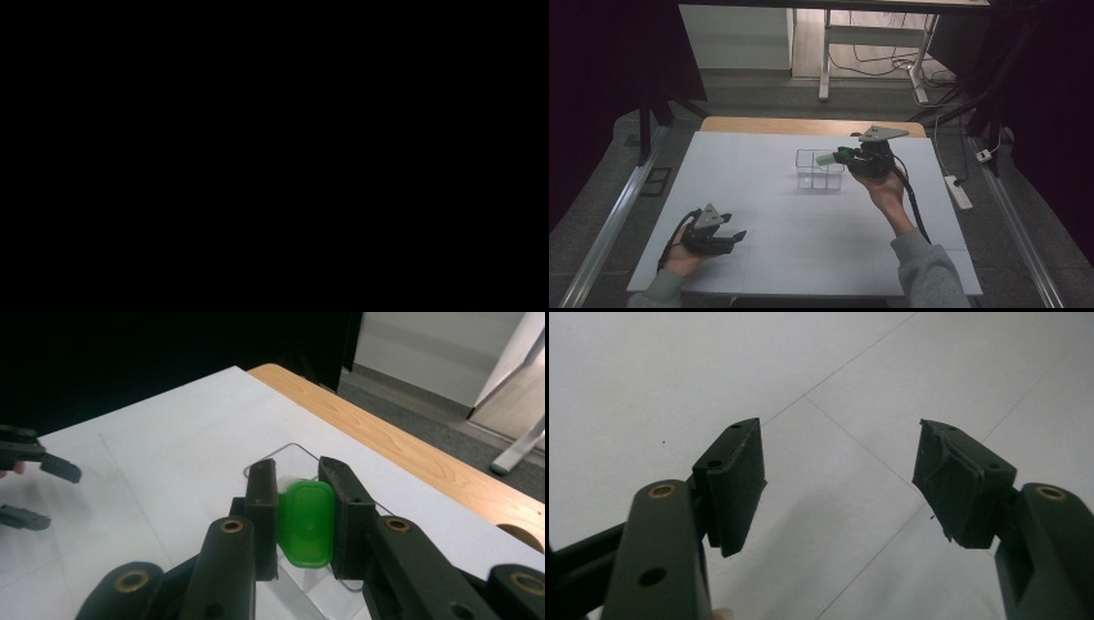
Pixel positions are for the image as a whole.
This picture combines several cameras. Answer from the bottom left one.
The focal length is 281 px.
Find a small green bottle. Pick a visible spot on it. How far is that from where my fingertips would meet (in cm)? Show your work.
Where the fingertips would meet: at (294, 481), depth ≈ 11.2 cm
Small green bottle: at (307, 524), depth ≈ 8.6 cm
Forward = object depth − fingertip depth = 8.6 − 11.2 = -2.6 cm
Right of the fingertips ≈ 0.2 cm
Down from the fingertips ≈ 1.2 cm
Straight-line distance = √(forward² + right² + down²) = √((-2.6)² + 0.2² + 1.2²) = 2.9 cm
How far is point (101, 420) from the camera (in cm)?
47.2
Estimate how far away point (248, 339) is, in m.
1.07
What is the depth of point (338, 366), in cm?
129.5
